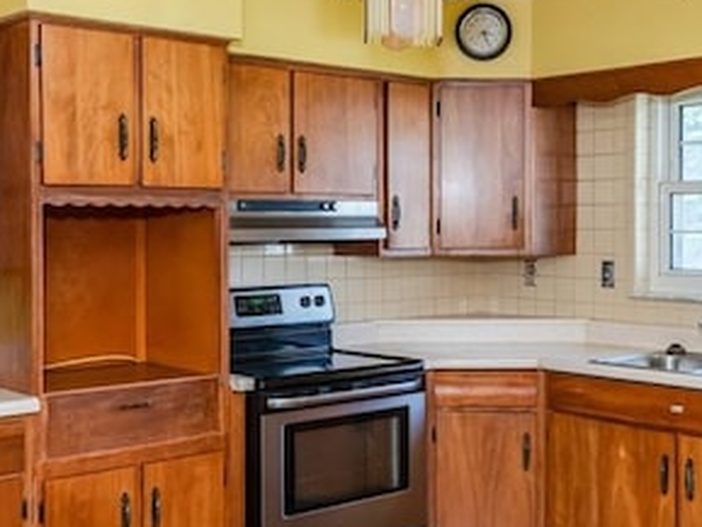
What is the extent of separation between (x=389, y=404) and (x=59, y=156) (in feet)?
4.83

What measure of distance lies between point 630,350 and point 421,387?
982 millimetres

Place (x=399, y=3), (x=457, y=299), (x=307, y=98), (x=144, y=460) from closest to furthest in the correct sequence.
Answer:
(x=399, y=3) → (x=144, y=460) → (x=307, y=98) → (x=457, y=299)

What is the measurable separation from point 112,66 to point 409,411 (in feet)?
5.36

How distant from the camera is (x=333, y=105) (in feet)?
13.8

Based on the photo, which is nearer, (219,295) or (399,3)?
(399,3)

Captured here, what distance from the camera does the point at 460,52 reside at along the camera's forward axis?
15.0 ft

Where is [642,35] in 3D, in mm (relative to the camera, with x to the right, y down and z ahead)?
(1141, -893, 4179)

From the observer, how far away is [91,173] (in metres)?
3.34

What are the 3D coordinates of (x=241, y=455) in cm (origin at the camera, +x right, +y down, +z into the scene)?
(-37, 65, 370)

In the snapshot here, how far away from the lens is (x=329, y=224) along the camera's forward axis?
13.5 ft

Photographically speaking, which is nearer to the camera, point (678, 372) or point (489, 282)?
point (678, 372)

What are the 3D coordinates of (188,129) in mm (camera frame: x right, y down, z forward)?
(-528, -435, 3551)

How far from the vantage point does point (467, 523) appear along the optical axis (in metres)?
4.18

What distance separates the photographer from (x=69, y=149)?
329 cm

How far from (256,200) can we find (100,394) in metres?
0.94

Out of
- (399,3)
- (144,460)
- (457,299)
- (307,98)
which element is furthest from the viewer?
(457,299)

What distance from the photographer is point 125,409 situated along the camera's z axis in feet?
11.2

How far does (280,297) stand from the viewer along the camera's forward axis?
4179 mm

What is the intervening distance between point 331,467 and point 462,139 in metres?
1.53

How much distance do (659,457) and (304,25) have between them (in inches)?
81.4

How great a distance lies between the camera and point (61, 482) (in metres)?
3.28

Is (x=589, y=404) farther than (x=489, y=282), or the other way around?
(x=489, y=282)
